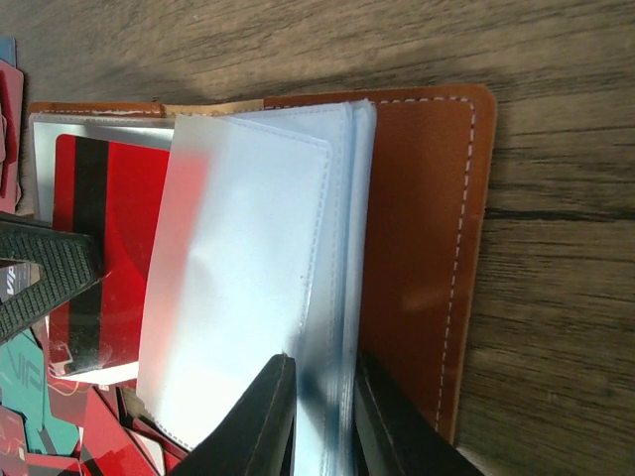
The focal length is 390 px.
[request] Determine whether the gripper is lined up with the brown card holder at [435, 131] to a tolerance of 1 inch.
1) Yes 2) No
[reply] 2
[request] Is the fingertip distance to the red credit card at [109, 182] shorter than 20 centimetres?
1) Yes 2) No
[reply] 1
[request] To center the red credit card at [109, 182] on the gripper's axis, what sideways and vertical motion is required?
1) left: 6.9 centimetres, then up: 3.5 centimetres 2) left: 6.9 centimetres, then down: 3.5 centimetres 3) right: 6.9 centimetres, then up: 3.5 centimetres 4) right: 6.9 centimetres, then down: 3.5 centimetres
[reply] 1
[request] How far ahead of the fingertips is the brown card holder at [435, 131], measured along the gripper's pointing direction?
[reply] 1.2 centimetres
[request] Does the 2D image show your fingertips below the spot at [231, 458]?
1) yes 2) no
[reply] 2
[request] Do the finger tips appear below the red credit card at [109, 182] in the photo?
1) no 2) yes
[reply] 2
